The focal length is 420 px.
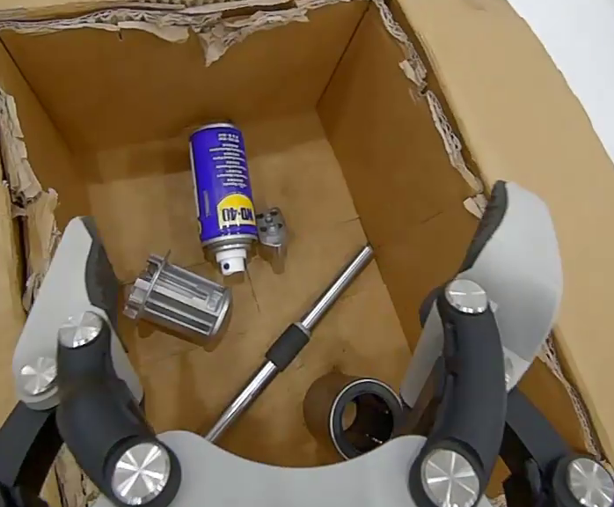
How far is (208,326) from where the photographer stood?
295 mm

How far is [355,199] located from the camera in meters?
0.379

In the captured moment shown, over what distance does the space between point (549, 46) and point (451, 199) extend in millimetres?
1561

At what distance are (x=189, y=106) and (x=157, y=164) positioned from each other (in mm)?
62

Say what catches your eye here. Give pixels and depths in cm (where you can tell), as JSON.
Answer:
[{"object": "open cardboard box", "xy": [379, 150], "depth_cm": 31.8}, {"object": "small metal fitting", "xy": [274, 229], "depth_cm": 34.4}, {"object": "short dark ring", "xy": [357, 413]}, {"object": "slim metal rod", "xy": [300, 337], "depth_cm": 33.1}, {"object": "ribbed silver cylinder", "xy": [178, 301], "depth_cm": 29.2}, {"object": "blue spray can", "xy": [224, 189], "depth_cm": 32.0}]

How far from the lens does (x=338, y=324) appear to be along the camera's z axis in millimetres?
358

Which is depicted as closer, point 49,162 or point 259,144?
point 49,162

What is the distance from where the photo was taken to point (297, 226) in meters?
0.371

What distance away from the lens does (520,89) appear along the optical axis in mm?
259

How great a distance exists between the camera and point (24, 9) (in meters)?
0.214

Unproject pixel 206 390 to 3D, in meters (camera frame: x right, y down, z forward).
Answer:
(-0.076, 0.100, 0.328)

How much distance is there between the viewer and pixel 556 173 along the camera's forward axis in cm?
24.6

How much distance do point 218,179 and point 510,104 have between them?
213 mm

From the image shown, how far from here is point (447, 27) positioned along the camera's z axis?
0.257 metres

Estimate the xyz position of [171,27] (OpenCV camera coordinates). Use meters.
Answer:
(-0.085, -0.136, 0.243)

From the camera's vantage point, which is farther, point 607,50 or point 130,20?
point 607,50

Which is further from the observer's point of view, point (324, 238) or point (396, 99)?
point (324, 238)

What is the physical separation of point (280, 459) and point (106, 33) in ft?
1.011
